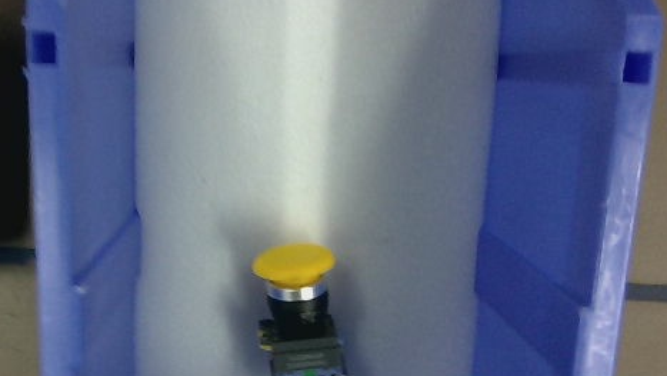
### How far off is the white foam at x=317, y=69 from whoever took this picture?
~0.334 m.

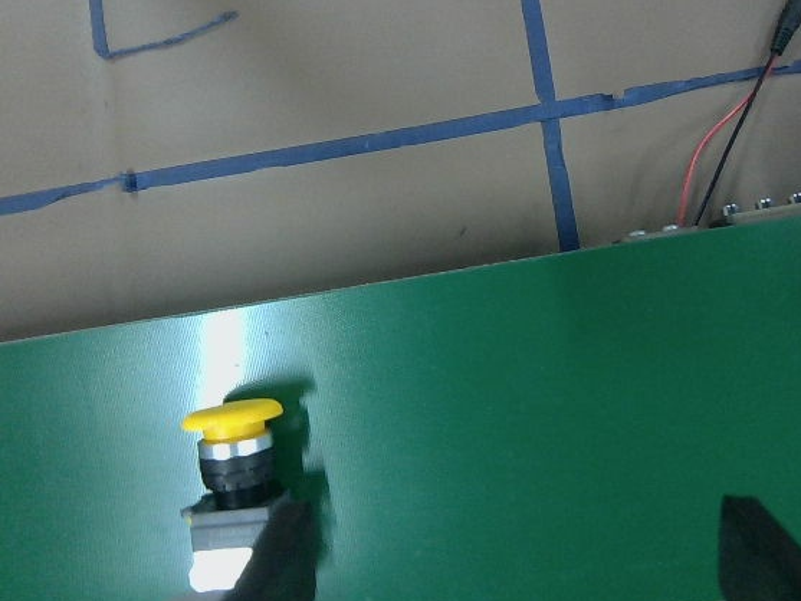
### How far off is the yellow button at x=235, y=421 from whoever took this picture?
~0.272 m.

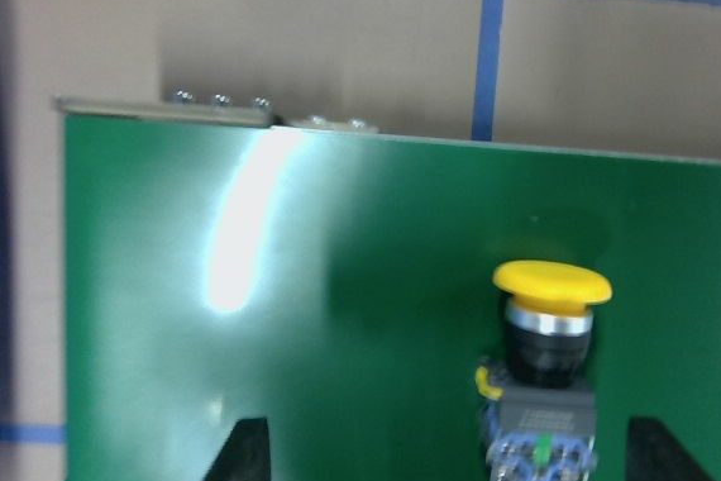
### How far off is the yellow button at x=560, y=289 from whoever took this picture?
~0.216 m.

